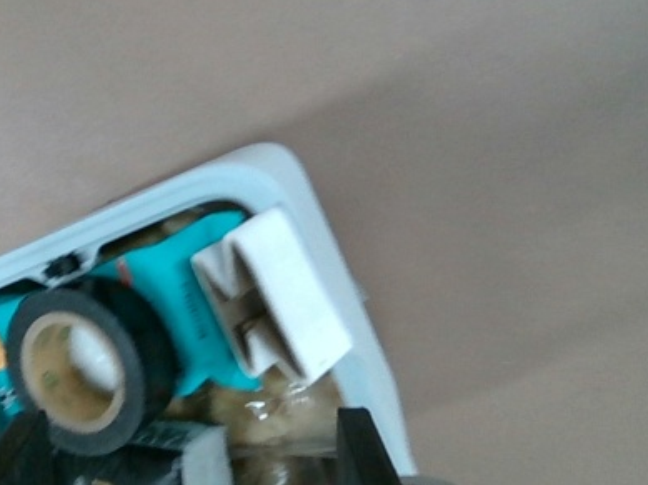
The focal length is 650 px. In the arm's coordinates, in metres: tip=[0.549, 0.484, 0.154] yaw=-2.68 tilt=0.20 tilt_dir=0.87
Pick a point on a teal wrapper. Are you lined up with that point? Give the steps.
Teal wrapper: pixel (190, 314)
Spot straight below the gripper: (227, 353)
Error right in the picture ~ -0.012 m
Error up in the picture ~ 0.012 m
Picture right, in the arm's axes = (cos(yaw), sin(yaw)) = (cos(-2.68), sin(-2.68)) = (-0.895, -0.445)
Picture up, in the arm's axes = (-sin(yaw), cos(yaw)) = (0.445, -0.895)
Move = error right * picture right + error up * picture up = -0.012 * (-0.895, -0.445) + 0.012 * (0.445, -0.895) = (0.016, -0.005) m
Goal = tip + move = (0.549, 0.484) + (0.016, -0.005) = (0.565, 0.479) m
Distance to move = sqrt(0.016**2 + (-0.005)**2) = 0.017 m
Lined up (within 0.02 m)? 0.017 < 0.02, so yes
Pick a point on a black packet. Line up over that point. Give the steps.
Black packet: pixel (185, 464)
Spot straight below the gripper: (227, 353)
Error right in the picture ~ -0.014 m
Error up in the picture ~ -0.040 m
Picture right, in the arm's axes = (cos(yaw), sin(yaw)) = (cos(-2.68), sin(-2.68)) = (-0.895, -0.445)
Picture up, in the arm's axes = (-sin(yaw), cos(yaw)) = (0.445, -0.895)
Move = error right * picture right + error up * picture up = -0.014 * (-0.895, -0.445) + (-0.040) * (0.445, -0.895) = (-0.005, 0.042) m
Goal = tip + move = (0.549, 0.484) + (-0.005, 0.042) = (0.544, 0.526) m
Distance to move = sqrt((-0.005)**2 + 0.042**2) = 0.042 m
Already lined up (within 0.02 m)? 0.042 >= 0.02, so no
